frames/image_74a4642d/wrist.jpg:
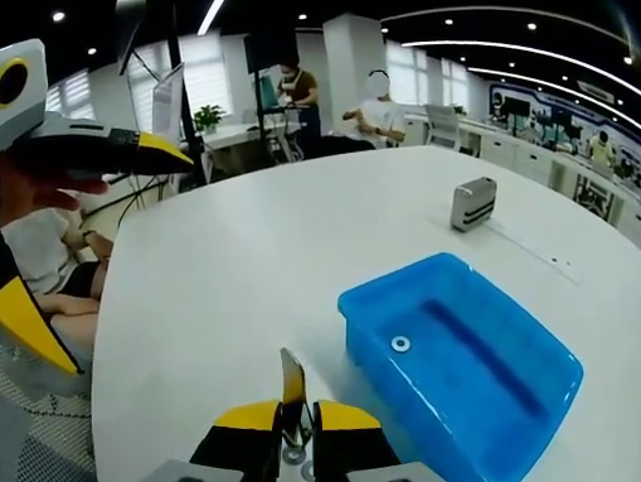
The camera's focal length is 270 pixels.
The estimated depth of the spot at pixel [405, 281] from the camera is 0.20 m.
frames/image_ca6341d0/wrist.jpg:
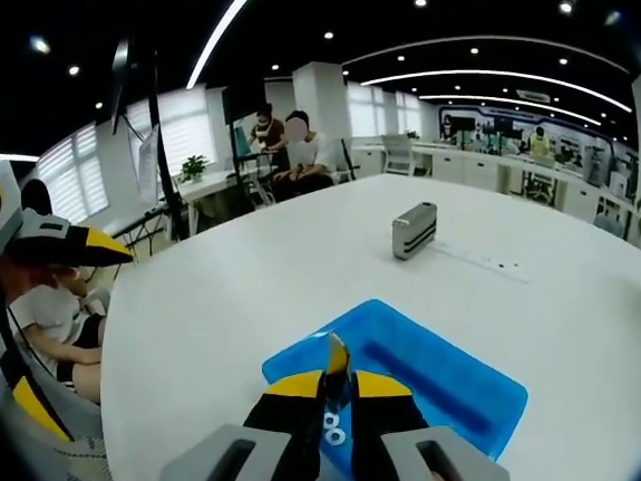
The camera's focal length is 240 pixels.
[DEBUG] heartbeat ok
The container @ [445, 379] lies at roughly 0.15 m from the camera.
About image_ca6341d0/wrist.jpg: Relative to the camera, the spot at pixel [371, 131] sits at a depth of 5.07 m.
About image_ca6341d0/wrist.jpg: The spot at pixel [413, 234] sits 0.35 m from the camera.
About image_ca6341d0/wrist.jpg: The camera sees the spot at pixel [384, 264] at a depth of 0.36 m.
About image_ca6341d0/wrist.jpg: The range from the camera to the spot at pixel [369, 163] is 3.08 m.
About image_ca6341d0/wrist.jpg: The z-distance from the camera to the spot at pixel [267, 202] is 2.28 m.
